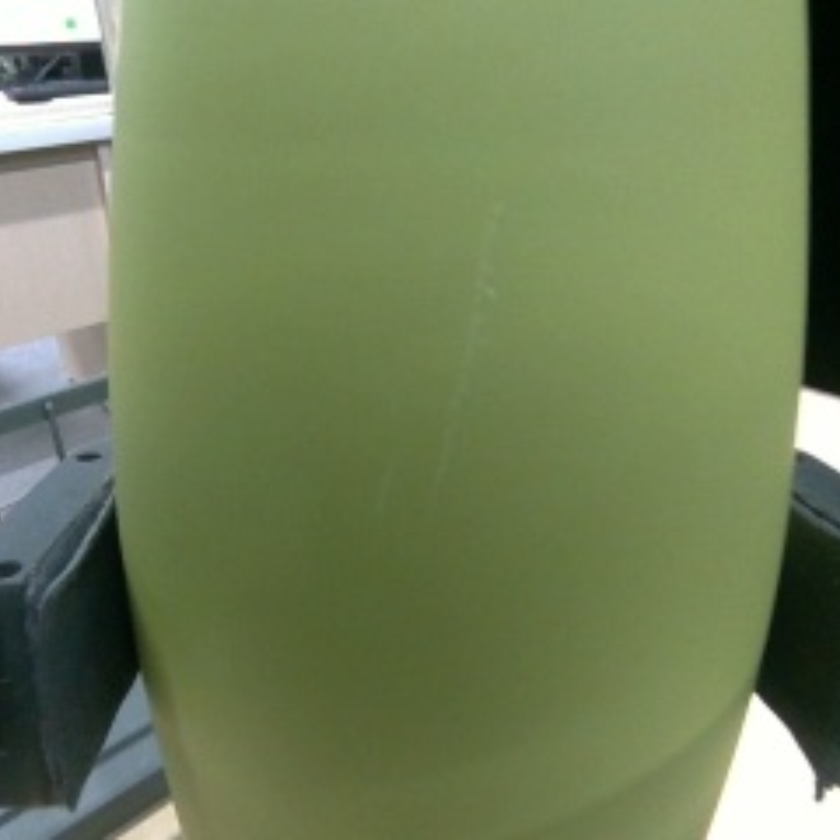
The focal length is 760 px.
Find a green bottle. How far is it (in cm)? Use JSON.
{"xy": [456, 302], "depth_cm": 5.3}
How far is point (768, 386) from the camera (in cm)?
6.1
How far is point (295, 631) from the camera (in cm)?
6.3
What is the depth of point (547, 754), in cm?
6.4
